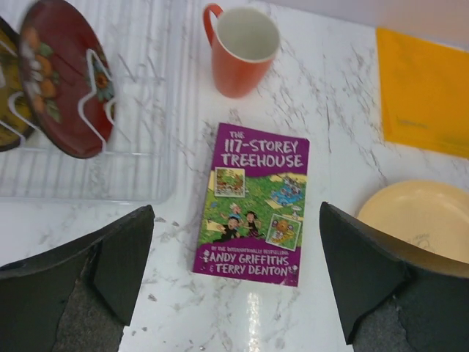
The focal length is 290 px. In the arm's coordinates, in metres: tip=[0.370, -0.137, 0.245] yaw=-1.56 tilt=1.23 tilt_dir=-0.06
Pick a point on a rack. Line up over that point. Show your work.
Rack: pixel (157, 109)
Spot straight below the gripper: (201, 249)
Offset right in the picture ≈ -0.068 m
Offset up in the picture ≈ 0.191 m
Picture right, in the arm's axes = (cos(yaw), sin(yaw)) = (cos(-1.56), sin(-1.56)) = (0.011, -1.000)
Picture up, in the arm's axes = (-sin(yaw), cos(yaw)) = (1.000, 0.011)
Move = offset right * picture right + offset up * picture up = -0.068 * (0.011, -1.000) + 0.191 * (1.000, 0.011) = (0.190, 0.070) m
Goal = tip + move = (0.370, -0.137) + (0.190, 0.070) = (0.560, -0.067) m
Length of the move = sqrt(0.190^2 + 0.070^2) = 0.202 m
Lined up before the move (within 0.02 m)? 0.202 >= 0.02, so no
